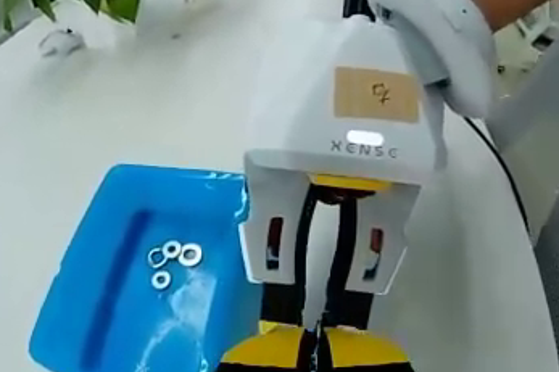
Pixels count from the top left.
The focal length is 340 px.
the tan sticker at (377, 94) len (meters)	0.025
the blue container at (137, 343) depth estimate (meters)	0.195
